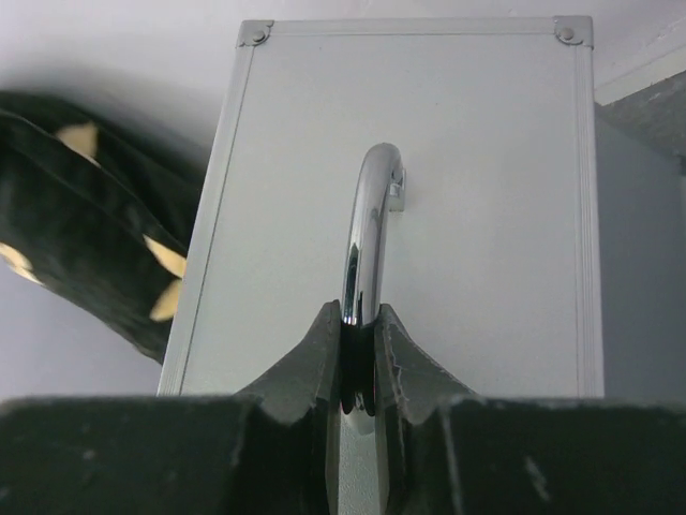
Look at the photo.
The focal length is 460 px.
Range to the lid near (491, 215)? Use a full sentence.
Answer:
The lid near (491, 215) has a depth from the camera of 0.170 metres.
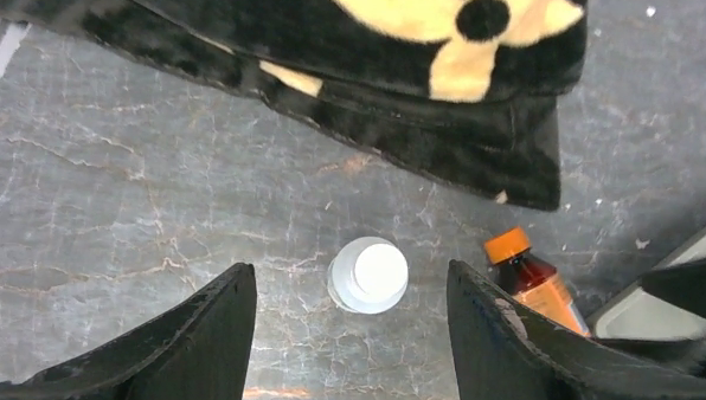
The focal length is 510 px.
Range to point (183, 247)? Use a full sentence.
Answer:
Point (183, 247) has a depth from the camera of 0.362 metres.
